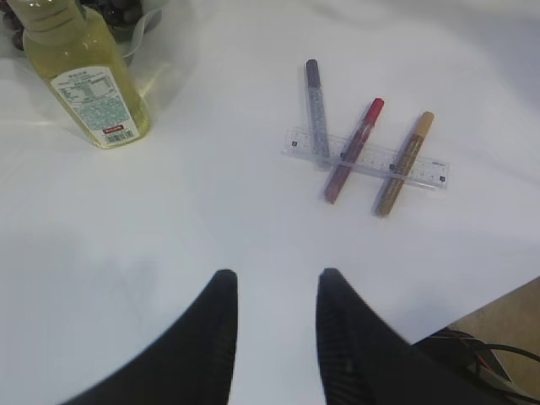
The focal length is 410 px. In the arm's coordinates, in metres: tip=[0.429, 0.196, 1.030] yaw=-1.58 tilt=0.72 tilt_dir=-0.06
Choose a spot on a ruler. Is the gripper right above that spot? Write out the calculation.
Ruler: pixel (428, 173)
Where the gripper would land: (261, 326)
Error right in the picture: about 0.166 m
Error up in the picture: about 0.148 m
Picture right, in the arm's axes = (cos(yaw), sin(yaw)) = (cos(-1.58), sin(-1.58)) = (-0.009, -1.000)
Picture up, in the arm's axes = (-sin(yaw), cos(yaw)) = (1.000, -0.009)
Move = error right * picture right + error up * picture up = 0.166 * (-0.009, -1.000) + 0.148 * (1.000, -0.009) = (0.147, -0.167) m
Target = tip + move = (0.429, 0.196) + (0.147, -0.167) = (0.576, 0.029) m
Length of the move = sqrt(0.147^2 + (-0.167)^2) = 0.222 m
Lined up (within 0.02 m)? 0.222 >= 0.02, so no
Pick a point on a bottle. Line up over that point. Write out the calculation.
Bottle: pixel (72, 51)
Where the gripper would land: (261, 326)
Error right in the picture: about -0.140 m
Error up in the picture: about 0.181 m
Picture right, in the arm's axes = (cos(yaw), sin(yaw)) = (cos(-1.58), sin(-1.58)) = (-0.009, -1.000)
Picture up, in the arm's axes = (-sin(yaw), cos(yaw)) = (1.000, -0.009)
Move = error right * picture right + error up * picture up = -0.140 * (-0.009, -1.000) + 0.181 * (1.000, -0.009) = (0.182, 0.138) m
Target = tip + move = (0.429, 0.196) + (0.182, 0.138) = (0.611, 0.334) m
Length of the move = sqrt(0.182^2 + 0.138^2) = 0.228 m
Lined up already (within 0.02 m)? 0.228 >= 0.02, so no
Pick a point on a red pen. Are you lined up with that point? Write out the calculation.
Red pen: pixel (349, 156)
Where the gripper would land: (261, 326)
Error right in the picture: about 0.087 m
Error up in the picture: about 0.165 m
Picture right, in the arm's axes = (cos(yaw), sin(yaw)) = (cos(-1.58), sin(-1.58)) = (-0.009, -1.000)
Picture up, in the arm's axes = (-sin(yaw), cos(yaw)) = (1.000, -0.009)
Move = error right * picture right + error up * picture up = 0.087 * (-0.009, -1.000) + 0.165 * (1.000, -0.009) = (0.164, -0.088) m
Target = tip + move = (0.429, 0.196) + (0.164, -0.088) = (0.593, 0.108) m
Length of the move = sqrt(0.164^2 + (-0.088)^2) = 0.186 m
Lined up (within 0.02 m)? 0.186 >= 0.02, so no
